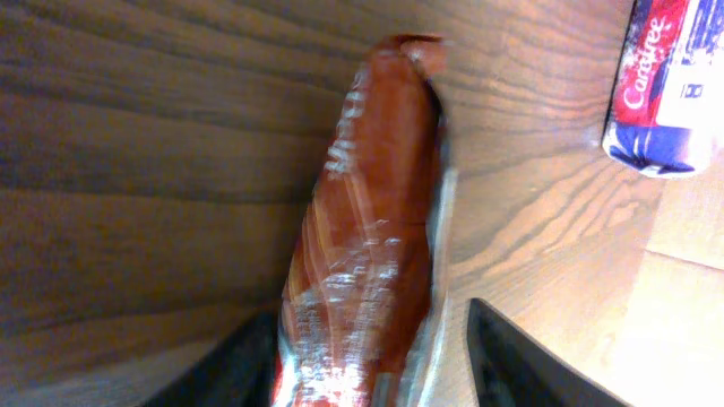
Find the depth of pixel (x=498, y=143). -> roughly 0.158 m
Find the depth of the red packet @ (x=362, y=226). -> roughly 0.084 m
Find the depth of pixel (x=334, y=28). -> roughly 0.090 m
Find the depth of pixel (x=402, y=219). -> roughly 0.086 m
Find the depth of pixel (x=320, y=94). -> roughly 0.092 m
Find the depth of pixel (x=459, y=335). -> roughly 0.176 m
